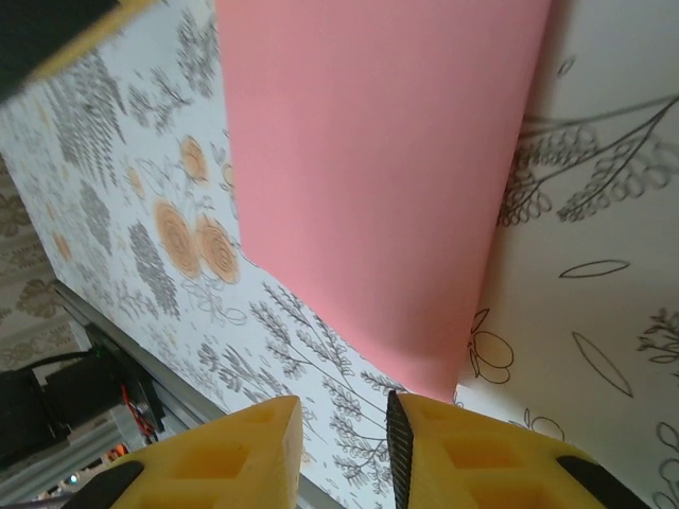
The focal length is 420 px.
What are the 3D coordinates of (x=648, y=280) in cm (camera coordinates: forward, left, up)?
(6.5, -4.8, -0.4)

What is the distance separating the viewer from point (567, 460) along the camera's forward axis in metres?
0.06

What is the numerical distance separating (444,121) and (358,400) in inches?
3.88

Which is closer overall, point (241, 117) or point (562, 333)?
point (562, 333)

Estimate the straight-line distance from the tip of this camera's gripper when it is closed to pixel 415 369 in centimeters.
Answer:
2.1

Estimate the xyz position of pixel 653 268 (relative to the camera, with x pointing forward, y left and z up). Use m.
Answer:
(0.064, -0.048, -0.002)

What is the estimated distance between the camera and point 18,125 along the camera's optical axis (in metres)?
0.38

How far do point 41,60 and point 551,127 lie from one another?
0.308 ft

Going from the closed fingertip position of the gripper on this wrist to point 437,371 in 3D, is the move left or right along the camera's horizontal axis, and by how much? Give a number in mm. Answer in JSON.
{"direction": "right", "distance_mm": 22}

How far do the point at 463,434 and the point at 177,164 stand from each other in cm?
14.9

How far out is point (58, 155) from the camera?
1.029 feet

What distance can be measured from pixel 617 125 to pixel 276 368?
0.15 meters

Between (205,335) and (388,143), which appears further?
(205,335)

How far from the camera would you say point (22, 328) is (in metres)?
0.65

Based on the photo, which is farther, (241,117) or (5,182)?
(5,182)

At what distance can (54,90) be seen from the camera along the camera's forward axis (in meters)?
0.26

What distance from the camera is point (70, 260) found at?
45.7 cm

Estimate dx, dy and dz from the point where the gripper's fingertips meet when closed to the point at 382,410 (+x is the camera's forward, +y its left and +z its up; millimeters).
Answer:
(38, -11, -14)

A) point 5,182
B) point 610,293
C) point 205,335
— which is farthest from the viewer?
point 5,182

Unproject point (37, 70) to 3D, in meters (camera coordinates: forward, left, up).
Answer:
(0.079, 0.059, 0.035)

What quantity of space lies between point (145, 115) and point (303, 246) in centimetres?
10.6

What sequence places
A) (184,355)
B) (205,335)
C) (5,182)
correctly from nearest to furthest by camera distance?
(205,335) → (184,355) → (5,182)

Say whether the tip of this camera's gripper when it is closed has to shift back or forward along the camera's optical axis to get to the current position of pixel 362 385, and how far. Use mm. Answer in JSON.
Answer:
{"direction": "forward", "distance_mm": 41}

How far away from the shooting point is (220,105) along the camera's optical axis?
13.2cm

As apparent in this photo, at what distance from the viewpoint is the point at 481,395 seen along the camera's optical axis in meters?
0.10

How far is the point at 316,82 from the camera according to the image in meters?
0.10

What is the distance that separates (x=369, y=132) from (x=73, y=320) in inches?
28.06
